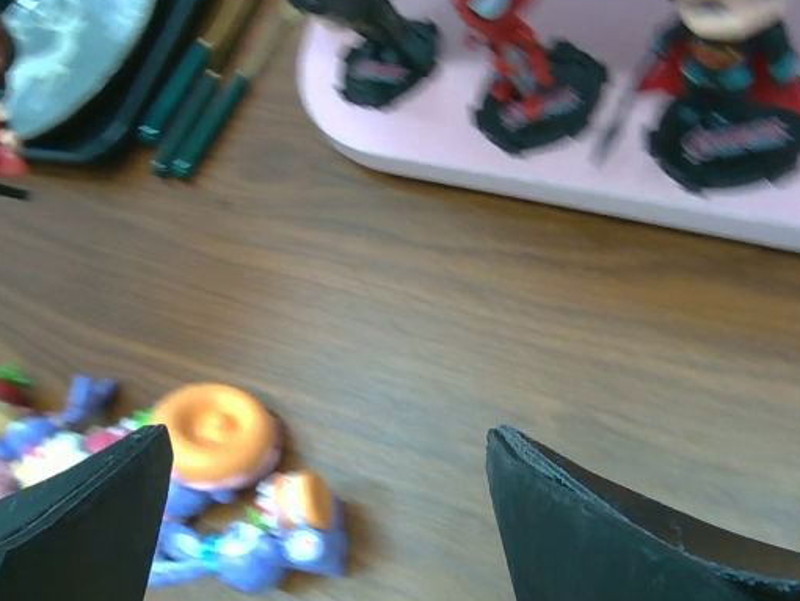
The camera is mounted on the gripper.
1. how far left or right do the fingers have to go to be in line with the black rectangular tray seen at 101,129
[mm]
Left: 174 mm.
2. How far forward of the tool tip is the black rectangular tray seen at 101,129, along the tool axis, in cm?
35.3 cm.
